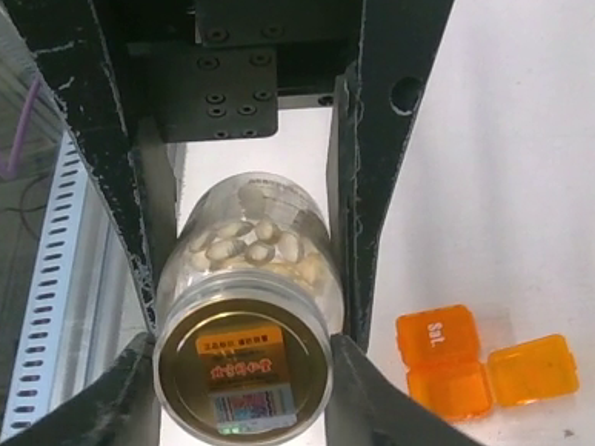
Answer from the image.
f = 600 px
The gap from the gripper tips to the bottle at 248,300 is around 2.8 cm.
